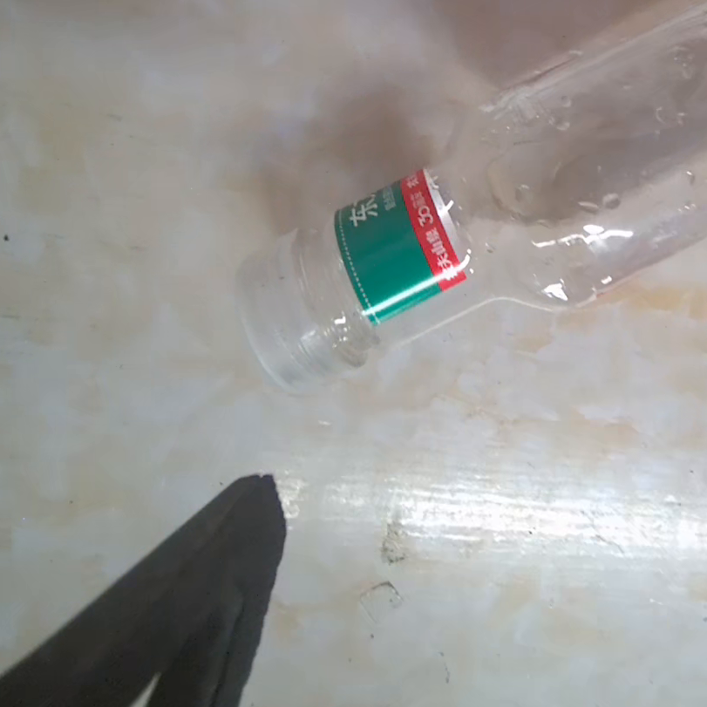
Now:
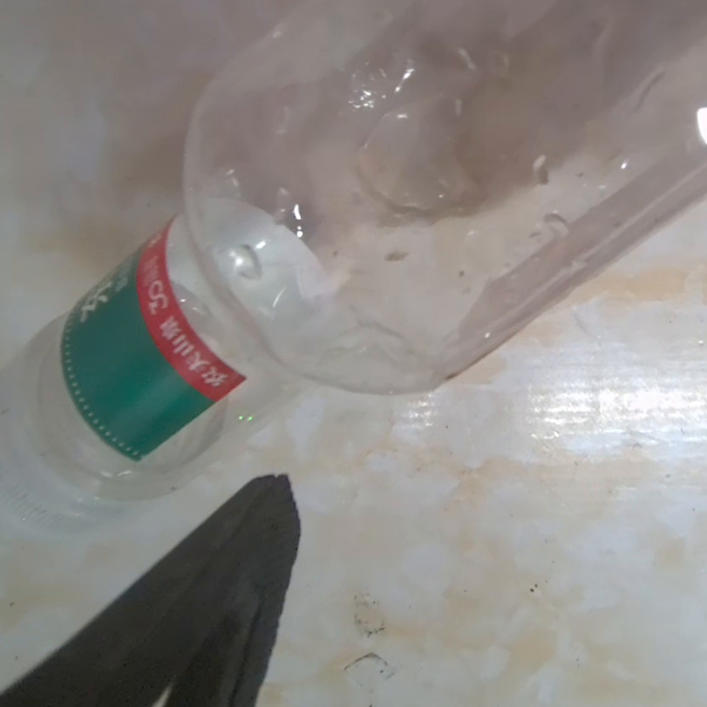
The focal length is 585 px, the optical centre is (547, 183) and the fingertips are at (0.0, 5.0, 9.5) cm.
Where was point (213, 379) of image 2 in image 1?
[448, 275]
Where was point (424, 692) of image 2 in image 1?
[422, 624]
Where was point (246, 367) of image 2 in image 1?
[471, 271]
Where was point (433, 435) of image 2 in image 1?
[486, 388]
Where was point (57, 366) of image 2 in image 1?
[334, 250]
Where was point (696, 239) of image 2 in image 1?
[691, 271]
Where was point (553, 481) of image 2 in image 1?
[565, 439]
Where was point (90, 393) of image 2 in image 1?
[361, 271]
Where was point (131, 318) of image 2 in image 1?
[401, 226]
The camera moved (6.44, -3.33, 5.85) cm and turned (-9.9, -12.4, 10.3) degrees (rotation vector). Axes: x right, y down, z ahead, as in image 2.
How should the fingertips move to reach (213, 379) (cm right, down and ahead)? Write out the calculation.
Match in image 1: (448, 275)
Lens distortion: small
Without the rotation = (448, 275) rotated by (9.9, 12.4, -10.3) degrees = (584, 177)
Disparity in x = 584 - 213 = 371 px
Pixels from centre = 584 - 547 = 37 px
Depth = (focal length × move right - pixels from centre × move ahead) / disparity = (585 × 6.44 - 37 × 5.85) / 371 = (3767.4 - 216.45) / 371 = 3550.95 / 371 = 9.6 cm
Right of the camera ≈ -5.5 cm
Down from the camera ≈ 3.0 cm
Offset = (right, down, depth) - fingertips = (-5.5, 3.0, 9.6) - (0.0, 5.0, 9.5) = (-5.5, -2.0, 0.1) cm
Between the fingers? no
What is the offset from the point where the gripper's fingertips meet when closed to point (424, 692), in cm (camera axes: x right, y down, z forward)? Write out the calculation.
Match in image 1: (422, 624)
Lens distortion: small
Without the rotation = (422, 624) rotated by (9.9, 12.4, -10.3) degrees = (619, 482)
Disparity in y = 482 - 692 = -210 px
Pixels from centre = 482 - 183 = 299 px
Depth = (focal length × move down - pixels from centre × move ahead) / disparity = (585 × (-3.33) - 299 × 5.85) / (-210) = (-1948.05 - 1749.15) / (-210) = -3697.2 / (-210) = 17.6 cm
Right of the camera ≈ -3.7 cm
Down from the camera ≈ 14.4 cm
Offset = (right, down, depth) - fingertips = (-3.7, 14.4, 17.6) - (0.0, 5.0, 9.5) = (-3.7, 9.4, 8.1) cm
Between the fingers? no
